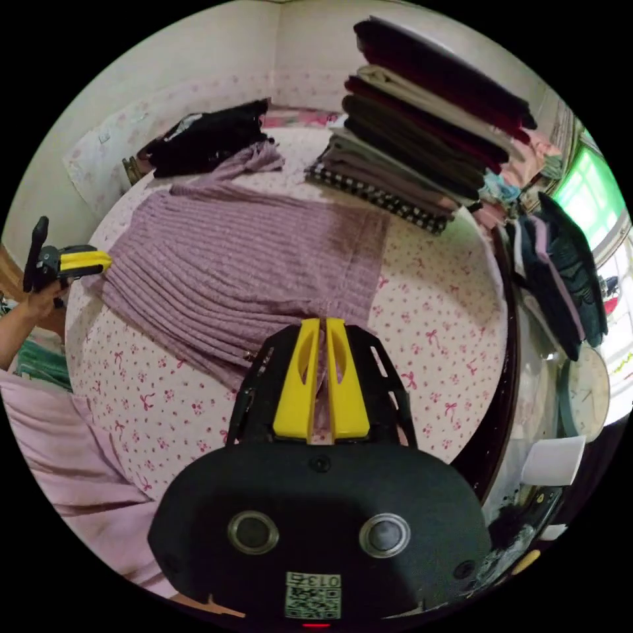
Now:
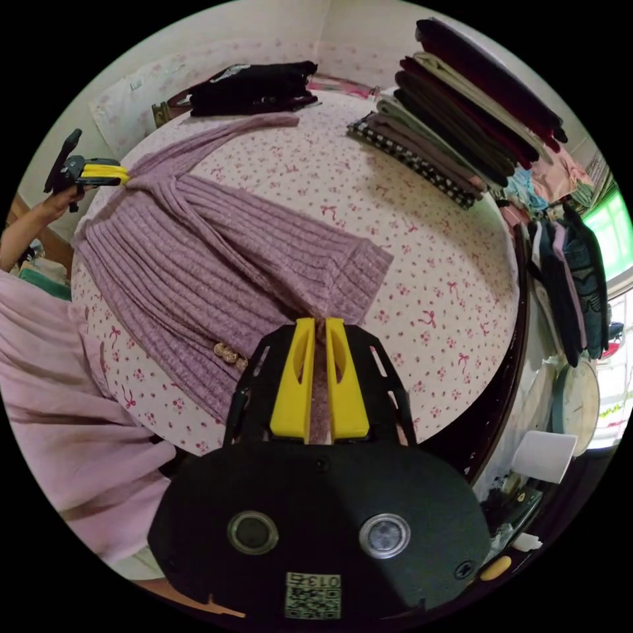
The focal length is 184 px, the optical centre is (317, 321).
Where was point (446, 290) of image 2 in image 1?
[425, 343]
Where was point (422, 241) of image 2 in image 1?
[394, 295]
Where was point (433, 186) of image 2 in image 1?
[401, 219]
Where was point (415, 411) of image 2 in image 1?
hidden
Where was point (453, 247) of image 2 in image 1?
[429, 289]
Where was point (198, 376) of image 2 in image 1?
hidden
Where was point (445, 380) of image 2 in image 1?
[432, 434]
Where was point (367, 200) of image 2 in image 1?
[331, 261]
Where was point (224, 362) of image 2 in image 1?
hidden
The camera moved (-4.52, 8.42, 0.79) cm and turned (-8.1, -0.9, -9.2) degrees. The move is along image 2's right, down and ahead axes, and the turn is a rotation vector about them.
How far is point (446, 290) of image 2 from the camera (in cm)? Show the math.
Match in image 1: (425, 343)
Lens distortion: too large to triangulate
Estimated depth ≈ 28.7 cm
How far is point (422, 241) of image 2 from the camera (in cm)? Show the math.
Match in image 1: (394, 295)
Lens distortion: too large to triangulate
Estimated depth ≈ 30.3 cm
